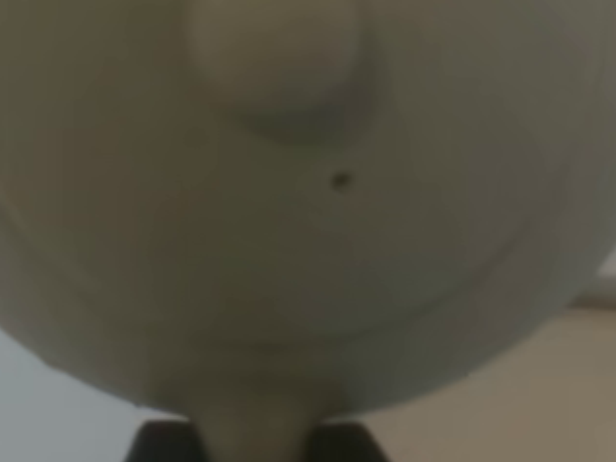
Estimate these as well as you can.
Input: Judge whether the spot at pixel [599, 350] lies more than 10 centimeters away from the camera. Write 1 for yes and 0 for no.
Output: 1
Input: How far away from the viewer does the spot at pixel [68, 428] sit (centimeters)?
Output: 29.9
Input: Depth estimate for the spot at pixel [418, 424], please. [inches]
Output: 9.6
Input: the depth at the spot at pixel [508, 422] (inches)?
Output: 9.6
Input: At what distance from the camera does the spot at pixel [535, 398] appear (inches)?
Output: 9.6
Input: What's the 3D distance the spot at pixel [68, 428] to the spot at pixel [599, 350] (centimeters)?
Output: 13.4
